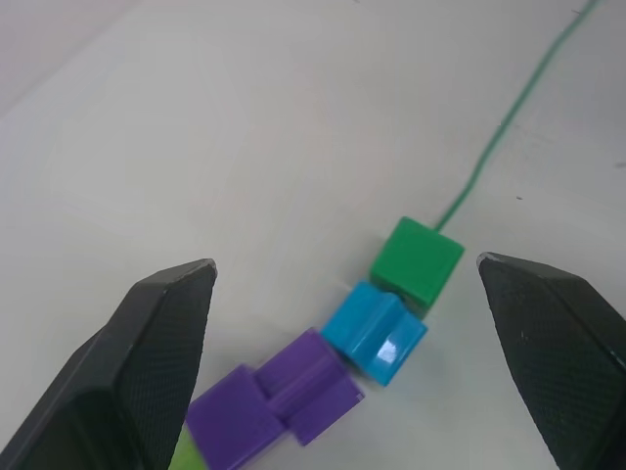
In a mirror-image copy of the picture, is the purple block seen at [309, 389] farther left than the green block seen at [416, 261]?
No
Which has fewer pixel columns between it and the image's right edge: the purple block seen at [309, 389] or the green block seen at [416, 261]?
The green block
